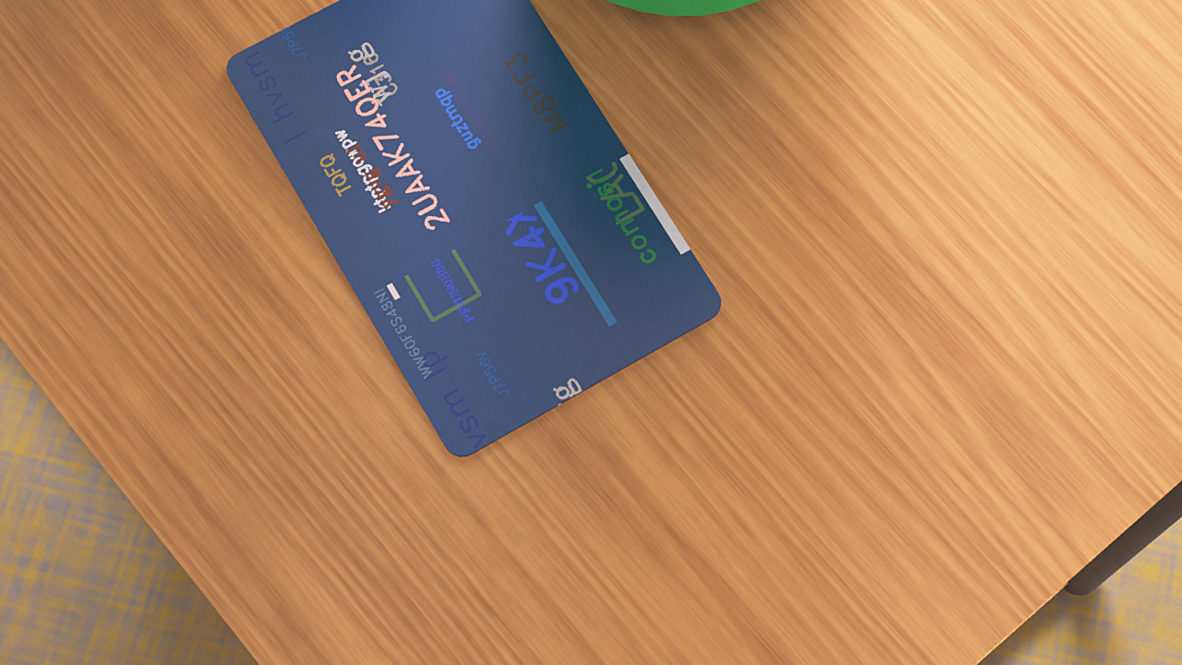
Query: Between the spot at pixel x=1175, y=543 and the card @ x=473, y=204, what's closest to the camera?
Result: card @ x=473, y=204
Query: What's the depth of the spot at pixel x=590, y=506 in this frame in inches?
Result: 13.4
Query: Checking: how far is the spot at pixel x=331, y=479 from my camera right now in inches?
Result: 13.5
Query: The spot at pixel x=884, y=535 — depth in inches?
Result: 13.4
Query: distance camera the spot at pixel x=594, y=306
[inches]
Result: 13.9
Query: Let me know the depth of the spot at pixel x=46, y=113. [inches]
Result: 14.3
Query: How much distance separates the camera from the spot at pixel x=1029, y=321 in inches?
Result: 13.9
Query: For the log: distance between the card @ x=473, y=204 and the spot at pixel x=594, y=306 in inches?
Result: 1.1
